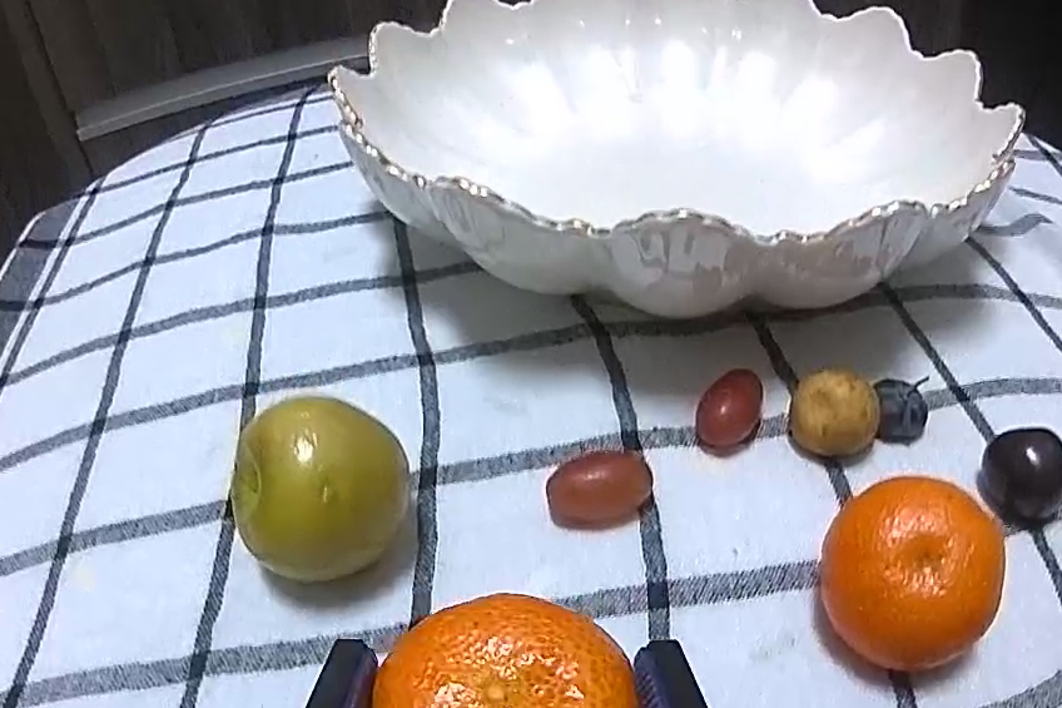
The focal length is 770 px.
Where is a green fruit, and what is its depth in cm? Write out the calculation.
Location: (322, 479)
Edges: (319, 396), (319, 580)
Span in the image = 580 - 396 = 184 px
Real span ≈ 4.6 cm
Depth = focal length × real span / span in the image = 770 × 4.6 / 184 = 19.2 cm
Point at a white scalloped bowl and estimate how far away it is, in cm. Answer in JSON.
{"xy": [670, 145], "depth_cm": 34.4}
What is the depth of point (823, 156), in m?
0.325
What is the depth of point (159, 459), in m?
0.241
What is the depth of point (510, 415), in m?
0.243
